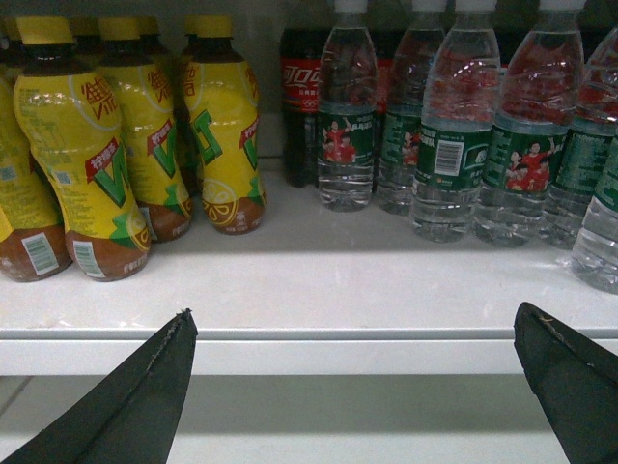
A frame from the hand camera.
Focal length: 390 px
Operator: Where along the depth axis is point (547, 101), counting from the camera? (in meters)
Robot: It's roughly 0.316 m from the lens.
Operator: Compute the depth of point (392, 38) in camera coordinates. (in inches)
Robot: It's 15.6 in away.
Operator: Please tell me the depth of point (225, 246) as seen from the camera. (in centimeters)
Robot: Approximately 39.2 cm.
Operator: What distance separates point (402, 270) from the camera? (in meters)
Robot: Roughly 0.360 m from the viewpoint.
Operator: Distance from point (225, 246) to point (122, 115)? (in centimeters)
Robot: My estimate is 15.0 cm.
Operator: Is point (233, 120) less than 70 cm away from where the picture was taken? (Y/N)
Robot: Y
